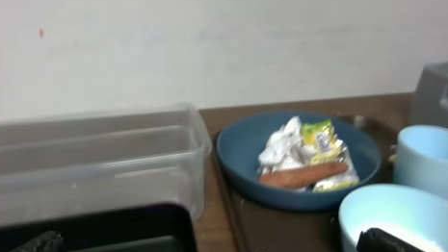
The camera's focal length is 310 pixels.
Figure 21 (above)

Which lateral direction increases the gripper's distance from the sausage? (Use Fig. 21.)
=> Left.
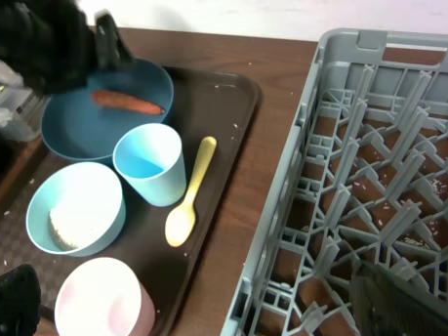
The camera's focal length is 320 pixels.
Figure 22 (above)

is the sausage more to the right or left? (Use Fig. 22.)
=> Left.
